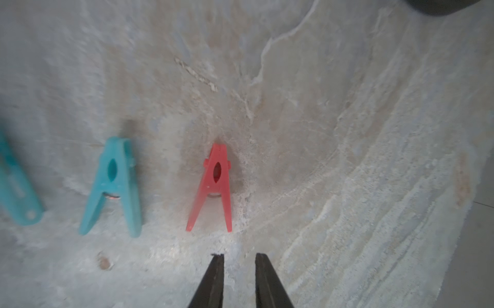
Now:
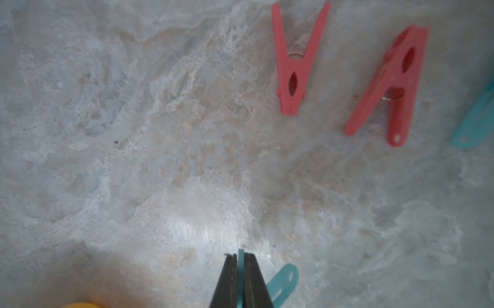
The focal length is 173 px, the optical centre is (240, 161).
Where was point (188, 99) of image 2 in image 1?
out of view
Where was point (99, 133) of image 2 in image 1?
out of view
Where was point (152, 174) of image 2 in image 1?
out of view
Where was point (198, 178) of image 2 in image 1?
out of view
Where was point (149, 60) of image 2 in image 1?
out of view
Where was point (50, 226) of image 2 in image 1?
out of view
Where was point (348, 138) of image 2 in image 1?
out of view
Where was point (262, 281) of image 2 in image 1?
on the gripper
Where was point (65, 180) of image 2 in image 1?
out of view
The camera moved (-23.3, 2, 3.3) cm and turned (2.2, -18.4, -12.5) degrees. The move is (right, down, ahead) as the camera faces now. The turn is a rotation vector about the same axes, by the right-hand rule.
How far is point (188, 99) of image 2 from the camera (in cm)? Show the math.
Match in image 1: out of view, so can't triangulate
Depth by eye: about 12.4 cm
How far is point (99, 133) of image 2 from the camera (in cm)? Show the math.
Match in image 1: out of view, so can't triangulate
Depth by eye: about 14.1 cm
